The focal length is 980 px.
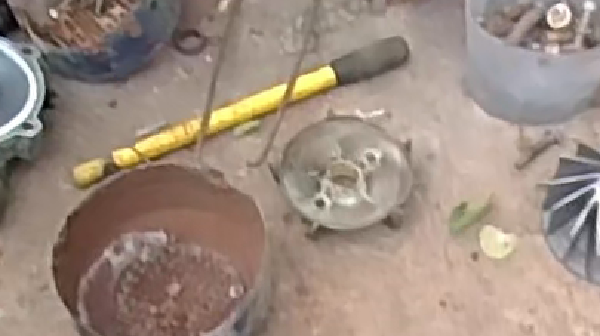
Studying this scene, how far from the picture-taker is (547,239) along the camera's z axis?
0.938 meters

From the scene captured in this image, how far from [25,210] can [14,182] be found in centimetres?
3.1

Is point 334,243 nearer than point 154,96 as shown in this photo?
Yes

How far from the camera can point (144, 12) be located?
3.350 feet

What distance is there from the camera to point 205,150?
101.2 centimetres

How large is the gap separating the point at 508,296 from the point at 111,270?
1.227 feet

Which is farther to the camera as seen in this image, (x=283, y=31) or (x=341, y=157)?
(x=283, y=31)

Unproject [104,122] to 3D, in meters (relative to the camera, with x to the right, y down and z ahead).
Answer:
(-0.207, -0.049, 1.036)

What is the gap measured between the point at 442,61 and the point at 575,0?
5.76 inches

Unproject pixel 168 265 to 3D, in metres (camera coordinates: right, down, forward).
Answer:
(-0.128, 0.094, 0.941)

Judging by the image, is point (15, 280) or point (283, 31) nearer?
point (15, 280)

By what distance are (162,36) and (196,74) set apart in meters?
0.063

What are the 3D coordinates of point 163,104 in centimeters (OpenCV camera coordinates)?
(-14.7, -6.8, 105.6)

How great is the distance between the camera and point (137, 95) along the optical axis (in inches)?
41.99

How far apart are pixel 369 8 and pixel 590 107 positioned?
0.870 feet

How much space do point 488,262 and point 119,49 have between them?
1.436 feet

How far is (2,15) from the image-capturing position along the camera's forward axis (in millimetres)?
1077

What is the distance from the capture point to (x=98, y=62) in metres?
1.029

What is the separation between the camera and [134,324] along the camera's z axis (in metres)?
0.896

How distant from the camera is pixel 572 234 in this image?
0.912 metres

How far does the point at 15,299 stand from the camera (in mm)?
919
